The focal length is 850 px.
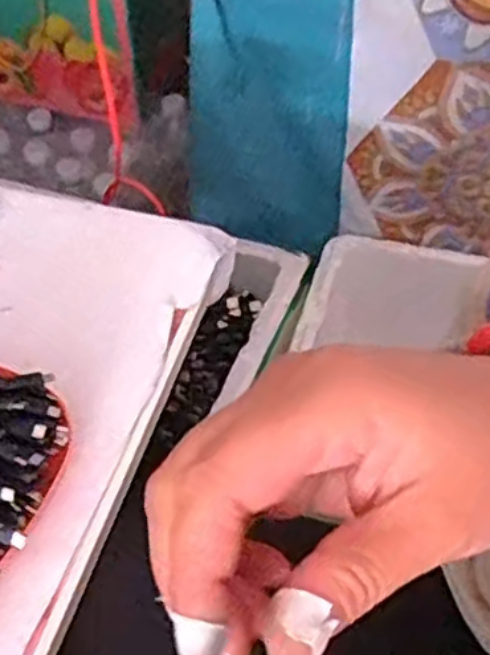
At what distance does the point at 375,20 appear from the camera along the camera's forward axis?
2.594 feet

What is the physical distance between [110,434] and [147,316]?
90mm

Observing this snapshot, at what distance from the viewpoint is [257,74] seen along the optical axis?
2.909 ft

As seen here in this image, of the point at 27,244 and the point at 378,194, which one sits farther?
the point at 378,194

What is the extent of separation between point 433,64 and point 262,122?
198mm

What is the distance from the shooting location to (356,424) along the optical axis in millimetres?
210

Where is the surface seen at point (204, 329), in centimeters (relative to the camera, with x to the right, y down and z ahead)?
(-4.7, 0.3, 96.5)

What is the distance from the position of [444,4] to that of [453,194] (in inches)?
8.06

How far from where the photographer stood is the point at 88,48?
102.4cm

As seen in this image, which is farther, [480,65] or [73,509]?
[480,65]

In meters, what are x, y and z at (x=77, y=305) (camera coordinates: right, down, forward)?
(-0.109, -0.014, 0.546)

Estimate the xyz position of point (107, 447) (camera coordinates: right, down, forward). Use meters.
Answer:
(-0.077, 0.068, 0.469)

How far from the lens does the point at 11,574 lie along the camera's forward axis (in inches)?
16.68

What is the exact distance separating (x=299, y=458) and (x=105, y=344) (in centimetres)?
33.5

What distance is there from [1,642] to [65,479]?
93 mm

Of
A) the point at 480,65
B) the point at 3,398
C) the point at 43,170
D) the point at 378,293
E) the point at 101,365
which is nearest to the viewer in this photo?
the point at 3,398

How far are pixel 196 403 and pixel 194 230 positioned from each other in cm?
37.5

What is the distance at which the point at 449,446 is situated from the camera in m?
0.221

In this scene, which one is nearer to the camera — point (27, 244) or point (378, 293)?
point (27, 244)

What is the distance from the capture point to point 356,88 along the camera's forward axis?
0.858 m

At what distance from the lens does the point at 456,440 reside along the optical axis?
0.223 m

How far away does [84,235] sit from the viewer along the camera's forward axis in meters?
0.579

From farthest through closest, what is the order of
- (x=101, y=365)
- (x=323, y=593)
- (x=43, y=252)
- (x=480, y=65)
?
1. (x=480, y=65)
2. (x=43, y=252)
3. (x=101, y=365)
4. (x=323, y=593)
